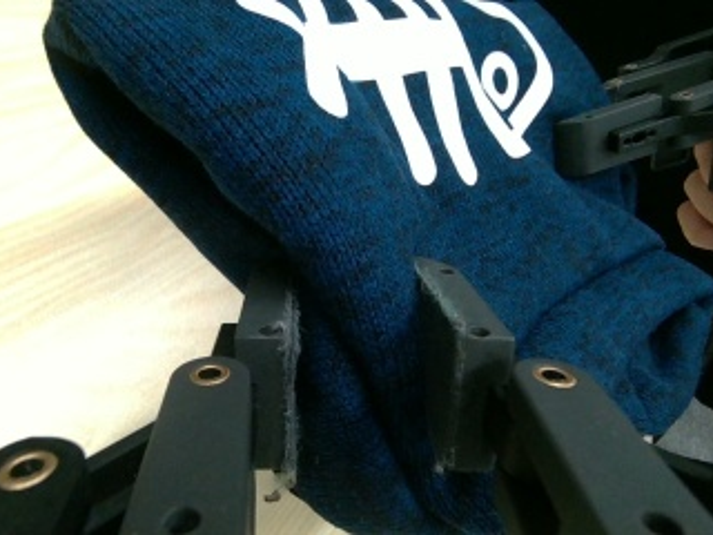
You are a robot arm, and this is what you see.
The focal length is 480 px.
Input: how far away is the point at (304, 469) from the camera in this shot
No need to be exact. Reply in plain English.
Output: Relative to the camera, the point at (304, 469) sits at a depth of 9 centimeters.
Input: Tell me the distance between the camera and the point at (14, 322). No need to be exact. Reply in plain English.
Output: The scene depth at the point at (14, 322) is 18 centimeters.
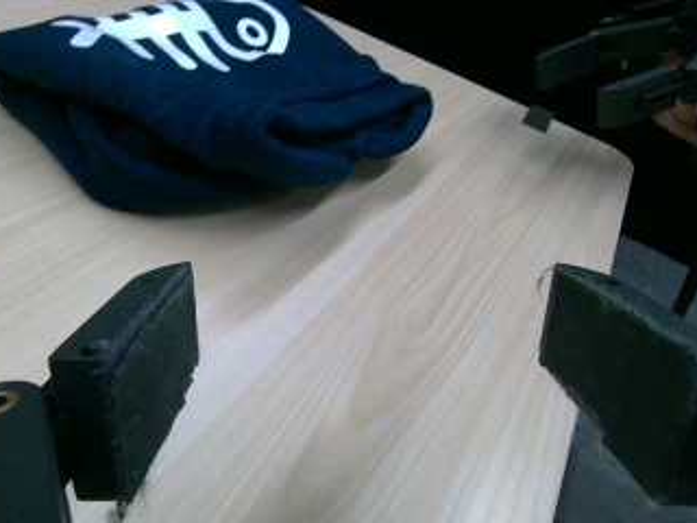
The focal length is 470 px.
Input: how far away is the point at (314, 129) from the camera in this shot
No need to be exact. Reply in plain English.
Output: Relative to the camera, the point at (314, 129) sits at a depth of 22 centimeters.
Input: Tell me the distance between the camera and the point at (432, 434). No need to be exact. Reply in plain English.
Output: The scene depth at the point at (432, 434) is 16 centimeters.
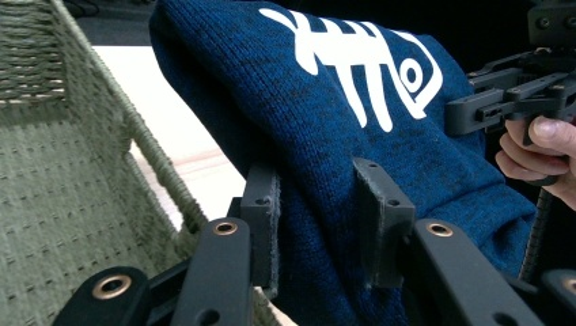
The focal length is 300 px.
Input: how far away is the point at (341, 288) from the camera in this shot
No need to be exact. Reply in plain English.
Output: Relative to the camera, the point at (341, 288) sits at a depth of 9 centimeters.
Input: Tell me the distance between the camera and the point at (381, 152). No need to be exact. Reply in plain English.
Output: The scene depth at the point at (381, 152) is 13 centimeters.
